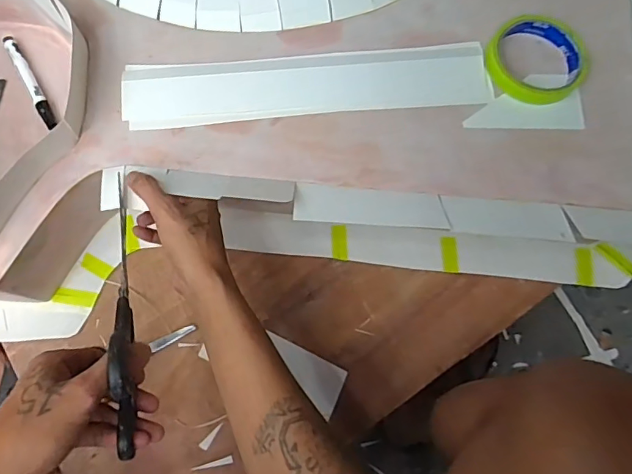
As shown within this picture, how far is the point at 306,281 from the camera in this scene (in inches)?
22.71

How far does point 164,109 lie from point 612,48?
17.83 inches

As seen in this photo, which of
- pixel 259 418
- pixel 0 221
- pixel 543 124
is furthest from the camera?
pixel 543 124

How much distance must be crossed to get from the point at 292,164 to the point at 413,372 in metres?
0.27

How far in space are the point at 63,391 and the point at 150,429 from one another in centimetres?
9.3

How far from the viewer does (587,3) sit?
531 mm

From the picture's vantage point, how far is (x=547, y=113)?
0.50m

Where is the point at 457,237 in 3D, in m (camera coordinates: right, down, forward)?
(0.157, -0.002, 0.595)

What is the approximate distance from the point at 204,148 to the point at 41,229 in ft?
0.60

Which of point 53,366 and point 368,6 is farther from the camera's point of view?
point 368,6

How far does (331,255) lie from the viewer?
1.914 feet

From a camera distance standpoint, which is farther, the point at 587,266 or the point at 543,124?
the point at 587,266

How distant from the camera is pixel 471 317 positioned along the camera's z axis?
589mm

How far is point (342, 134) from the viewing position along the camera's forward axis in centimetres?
47.7

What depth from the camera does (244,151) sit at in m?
0.47

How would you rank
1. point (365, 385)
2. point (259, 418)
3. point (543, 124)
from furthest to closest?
point (365, 385) → point (543, 124) → point (259, 418)

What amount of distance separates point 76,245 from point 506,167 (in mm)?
464

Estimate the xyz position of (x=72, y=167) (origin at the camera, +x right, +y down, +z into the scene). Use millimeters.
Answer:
(-243, -69, 440)

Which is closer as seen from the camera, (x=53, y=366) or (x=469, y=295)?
(x=53, y=366)

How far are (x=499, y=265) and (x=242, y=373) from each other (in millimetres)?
349

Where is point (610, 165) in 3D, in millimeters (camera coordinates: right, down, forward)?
(269, -70, 500)

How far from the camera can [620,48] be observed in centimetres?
52.7

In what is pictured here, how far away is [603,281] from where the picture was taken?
61.9 centimetres
